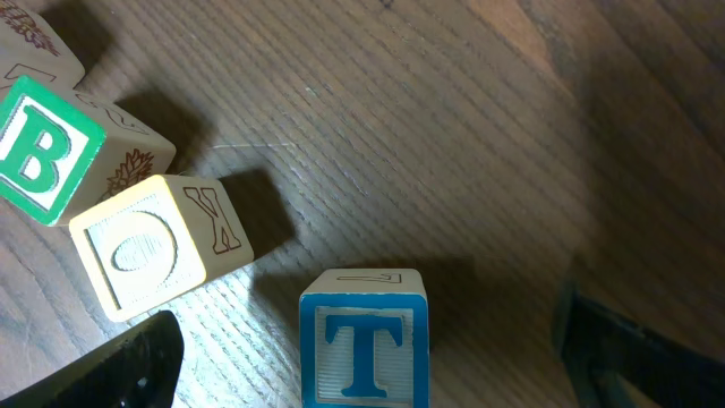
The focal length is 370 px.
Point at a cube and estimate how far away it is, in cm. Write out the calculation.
Pixel: (364, 305)
Endpoints: (300, 338), (427, 338)
Size in pixels = 427 - 300 = 127 px
Actual size ~ 2.9 cm
Depth = focal length * actual size / size in pixels = 370 * 2.9 / 127 = 8.4 cm
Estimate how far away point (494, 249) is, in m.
0.109
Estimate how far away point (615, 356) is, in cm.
7.4
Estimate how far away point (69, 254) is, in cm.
12.6
